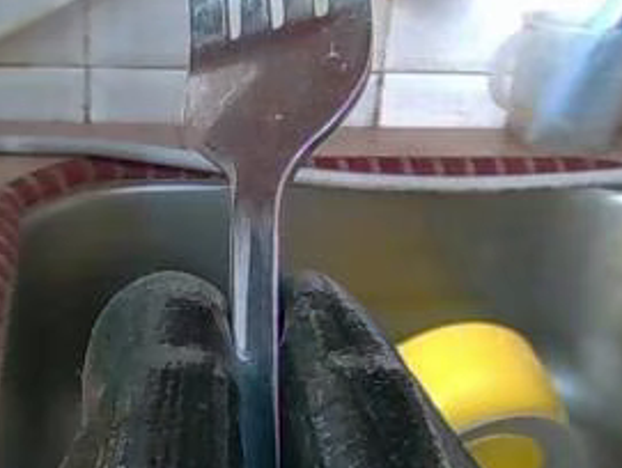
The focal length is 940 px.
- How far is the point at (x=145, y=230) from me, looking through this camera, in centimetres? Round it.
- 52 cm or so.
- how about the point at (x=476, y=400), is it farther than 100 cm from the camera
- No
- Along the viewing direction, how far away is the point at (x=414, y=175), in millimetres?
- Looks like 551 mm.
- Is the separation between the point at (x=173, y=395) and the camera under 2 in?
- No
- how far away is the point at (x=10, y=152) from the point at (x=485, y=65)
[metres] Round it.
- approx 0.31 m
